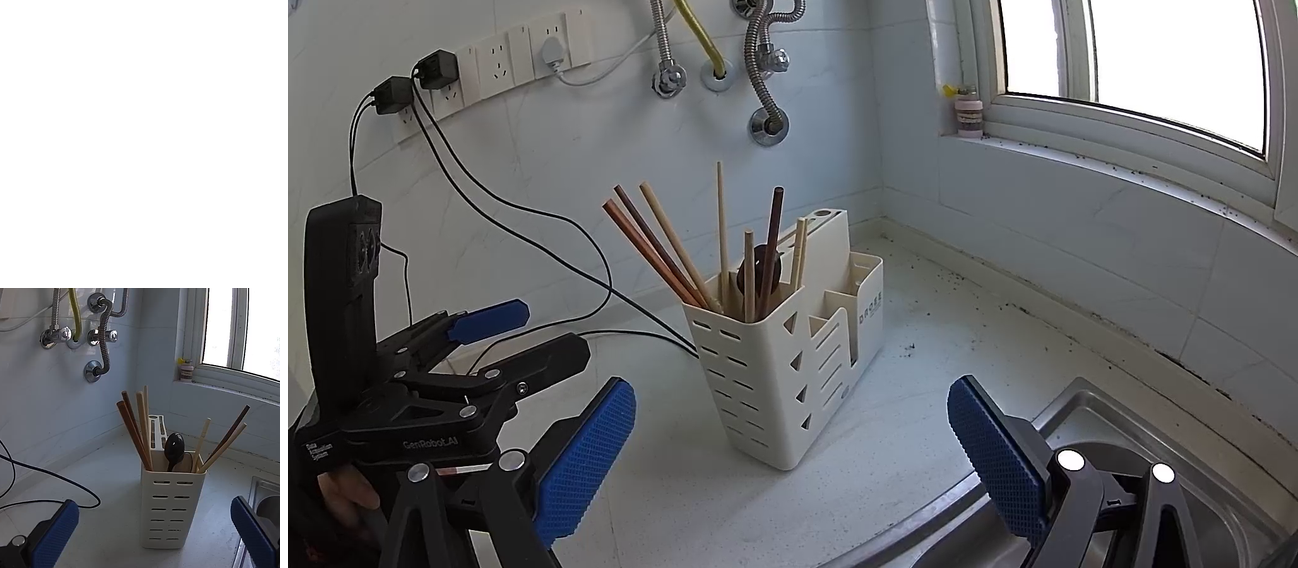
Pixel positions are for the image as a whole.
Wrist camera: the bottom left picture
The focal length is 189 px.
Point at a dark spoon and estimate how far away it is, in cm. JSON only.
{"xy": [174, 447], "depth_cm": 25.3}
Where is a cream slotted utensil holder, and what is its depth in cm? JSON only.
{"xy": [172, 510], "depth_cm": 24.8}
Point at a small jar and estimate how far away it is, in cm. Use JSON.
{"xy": [185, 374], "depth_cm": 59.7}
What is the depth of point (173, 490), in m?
0.230
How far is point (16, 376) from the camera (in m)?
0.290
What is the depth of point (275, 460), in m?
0.536
